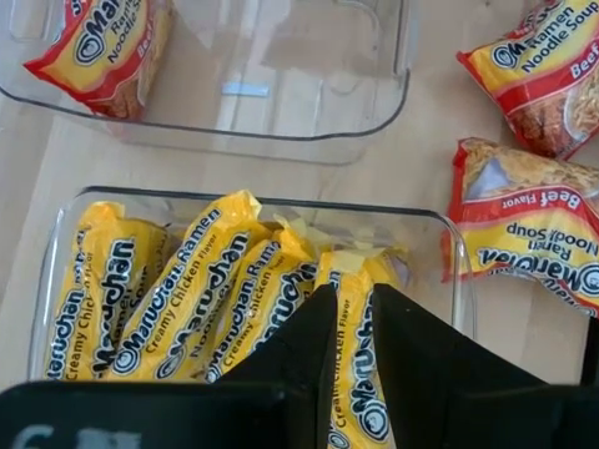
what is distance between the spot at (267, 323) and the spot at (540, 351)
a) 18.1 in
b) 9.1 in
c) 4.6 in
d) 2.3 in
Answer:
b
Measure how far the spot at (167, 38) and the spot at (481, 181) are from each other.
a) 11.4 in
b) 23.5 in
Answer:
a
Which has the larger depth value, the spot at (481, 181) or the spot at (167, 38)?
a) the spot at (167, 38)
b) the spot at (481, 181)
Answer:
a
Which is closer: the spot at (535, 161), the spot at (267, 323)?
a) the spot at (267, 323)
b) the spot at (535, 161)
Answer:
a
Taking 6 in as the threshold, is the spot at (540, 351) beyond it from the camera?
a) No
b) Yes
Answer:
b
Less than 7.1 in between the lens and the spot at (416, 141)?
a) No
b) Yes
Answer:
a
What distance separates the spot at (413, 182) from the camera?
a) 26.2 in
b) 13.1 in
Answer:
b
Roughly how far is the spot at (535, 161) from the spot at (416, 141) in the actual scene?
a) 0.8 in
b) 1.7 in
c) 0.4 in
d) 3.6 in
Answer:
d
